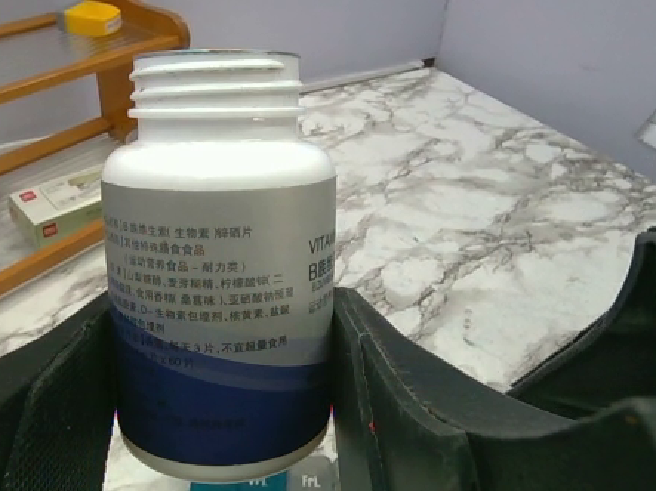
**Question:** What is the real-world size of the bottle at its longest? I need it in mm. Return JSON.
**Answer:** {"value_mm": 84}

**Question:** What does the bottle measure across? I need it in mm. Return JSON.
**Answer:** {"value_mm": 46}

